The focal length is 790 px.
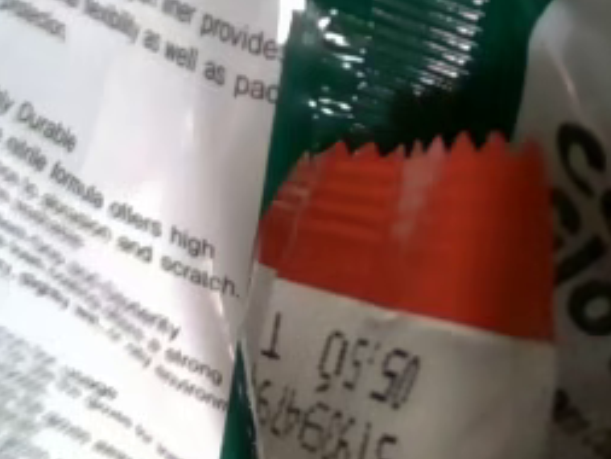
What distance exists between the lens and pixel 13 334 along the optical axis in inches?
5.62

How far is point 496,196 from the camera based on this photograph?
7.1 cm

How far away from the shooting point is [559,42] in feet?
0.271

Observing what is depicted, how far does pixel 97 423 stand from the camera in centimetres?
13.8
